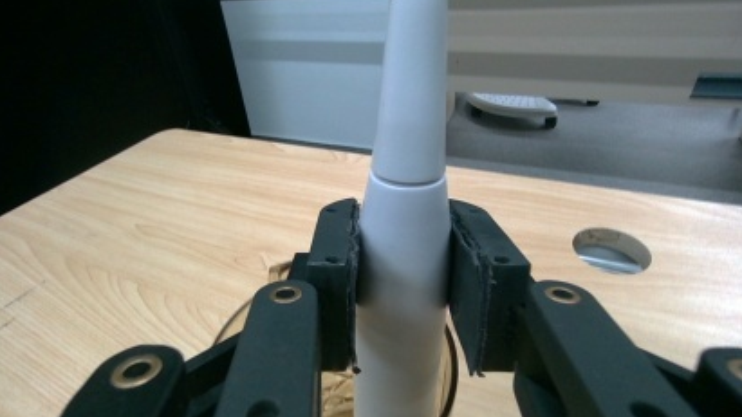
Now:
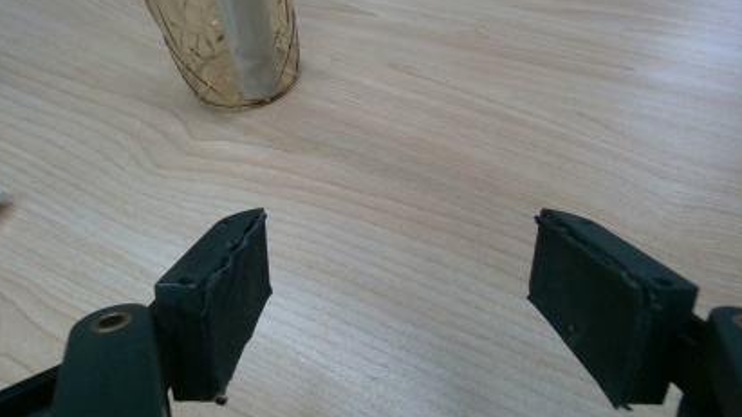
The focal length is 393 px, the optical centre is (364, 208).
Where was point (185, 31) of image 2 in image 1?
out of view
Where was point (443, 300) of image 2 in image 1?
out of view
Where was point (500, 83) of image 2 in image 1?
out of view
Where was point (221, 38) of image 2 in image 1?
out of view
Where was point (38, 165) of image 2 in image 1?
out of view
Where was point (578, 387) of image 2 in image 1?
out of view
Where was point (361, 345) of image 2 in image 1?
out of view
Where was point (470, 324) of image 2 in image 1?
out of view
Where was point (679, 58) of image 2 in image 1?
out of view
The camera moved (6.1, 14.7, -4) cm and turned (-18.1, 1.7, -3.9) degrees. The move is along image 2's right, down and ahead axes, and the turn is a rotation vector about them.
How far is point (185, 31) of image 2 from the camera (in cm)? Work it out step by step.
In image 1: out of view, so can't triangulate
Depth: about 19.4 cm
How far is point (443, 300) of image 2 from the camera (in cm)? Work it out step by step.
In image 1: out of view, so can't triangulate
Depth: about 15.7 cm
